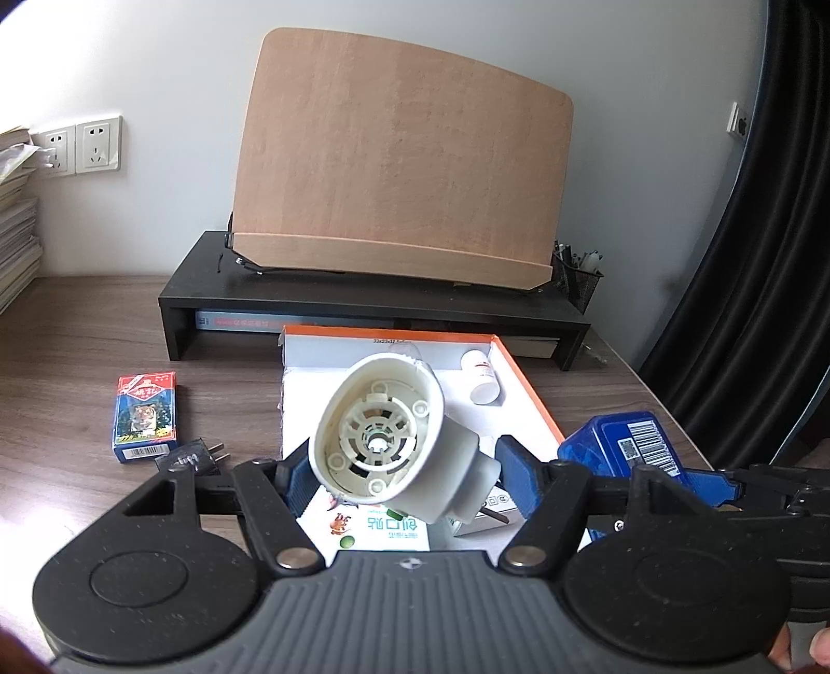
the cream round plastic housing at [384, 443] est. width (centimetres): 4.2
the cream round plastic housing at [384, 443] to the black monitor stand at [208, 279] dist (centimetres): 32.0
